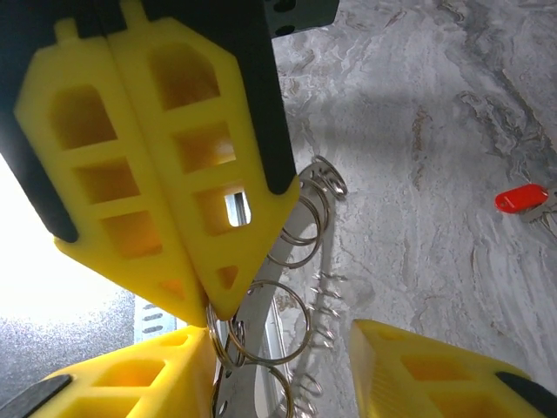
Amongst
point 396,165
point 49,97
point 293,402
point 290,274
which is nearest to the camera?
point 49,97

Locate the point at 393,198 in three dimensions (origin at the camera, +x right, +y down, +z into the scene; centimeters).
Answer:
(11.6, -1.1, 34.4)

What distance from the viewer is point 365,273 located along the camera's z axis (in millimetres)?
306

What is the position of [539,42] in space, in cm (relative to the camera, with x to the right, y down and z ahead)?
(33.9, -21.8, 44.0)

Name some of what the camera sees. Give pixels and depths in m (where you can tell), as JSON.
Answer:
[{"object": "keyring", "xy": [294, 265]}, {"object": "red-headed key", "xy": [522, 198], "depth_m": 0.317}]

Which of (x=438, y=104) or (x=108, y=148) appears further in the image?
(x=438, y=104)

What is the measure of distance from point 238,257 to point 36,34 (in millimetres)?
51

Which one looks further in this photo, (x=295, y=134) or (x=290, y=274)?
(x=295, y=134)

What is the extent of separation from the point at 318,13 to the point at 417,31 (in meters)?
0.471

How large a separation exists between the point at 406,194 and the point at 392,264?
3.11 inches

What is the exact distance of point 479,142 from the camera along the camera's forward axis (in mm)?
367

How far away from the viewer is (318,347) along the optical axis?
278mm

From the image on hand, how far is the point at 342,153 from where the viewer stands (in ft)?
1.260

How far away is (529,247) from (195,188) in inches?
13.20

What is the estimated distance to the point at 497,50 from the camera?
17.41 inches

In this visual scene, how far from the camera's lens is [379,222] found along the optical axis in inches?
13.07

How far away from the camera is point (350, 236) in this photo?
328mm

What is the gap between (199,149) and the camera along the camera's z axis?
0.222 feet
